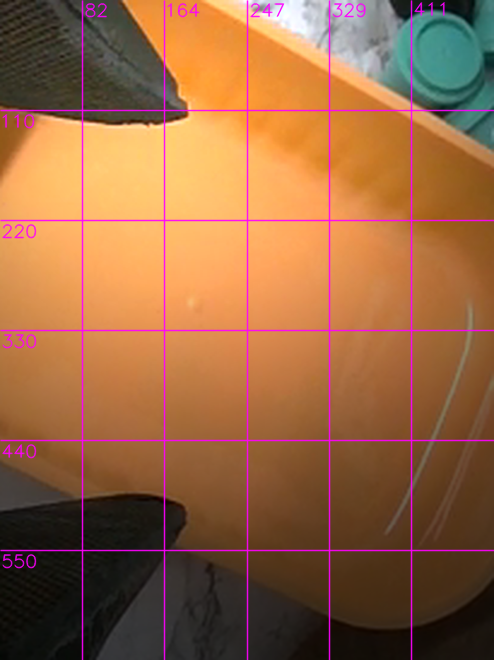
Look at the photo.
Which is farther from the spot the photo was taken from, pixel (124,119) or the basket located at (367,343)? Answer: The basket located at (367,343).
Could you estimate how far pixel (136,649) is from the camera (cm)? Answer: 33.3 cm.
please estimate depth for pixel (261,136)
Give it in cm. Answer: 36.2 cm.
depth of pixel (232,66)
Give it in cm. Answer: 33.3 cm.
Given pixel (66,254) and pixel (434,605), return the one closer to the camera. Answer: Pixel (434,605).
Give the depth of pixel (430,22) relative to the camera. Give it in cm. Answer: 35.2 cm.
